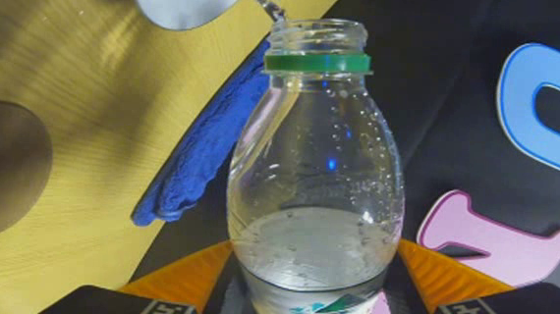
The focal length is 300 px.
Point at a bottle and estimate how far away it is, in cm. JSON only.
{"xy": [314, 192], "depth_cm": 9.2}
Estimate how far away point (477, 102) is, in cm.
47.0
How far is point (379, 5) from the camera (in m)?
0.55
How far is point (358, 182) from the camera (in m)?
0.09
